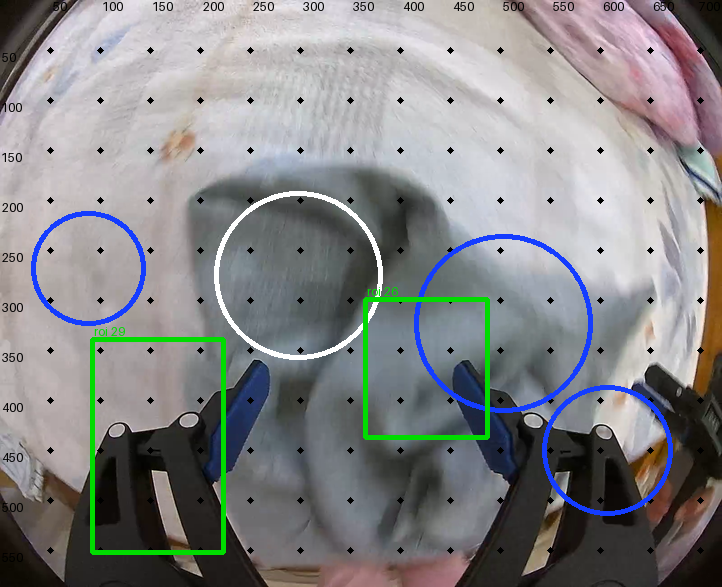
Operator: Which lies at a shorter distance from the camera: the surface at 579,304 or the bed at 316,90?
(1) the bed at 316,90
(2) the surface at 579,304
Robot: 1
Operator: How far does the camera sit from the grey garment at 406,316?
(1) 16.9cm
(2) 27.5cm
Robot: 1
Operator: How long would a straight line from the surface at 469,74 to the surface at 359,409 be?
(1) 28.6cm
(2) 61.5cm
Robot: 1
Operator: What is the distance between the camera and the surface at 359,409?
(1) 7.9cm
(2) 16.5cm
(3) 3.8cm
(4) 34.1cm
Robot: 2
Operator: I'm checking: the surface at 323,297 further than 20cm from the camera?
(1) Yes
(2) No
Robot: 2
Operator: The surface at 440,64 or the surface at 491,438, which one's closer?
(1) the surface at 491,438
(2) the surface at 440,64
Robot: 1
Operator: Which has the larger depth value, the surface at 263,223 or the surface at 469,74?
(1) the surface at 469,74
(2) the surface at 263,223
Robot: 1
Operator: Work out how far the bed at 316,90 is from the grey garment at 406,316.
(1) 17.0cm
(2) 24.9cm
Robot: 1
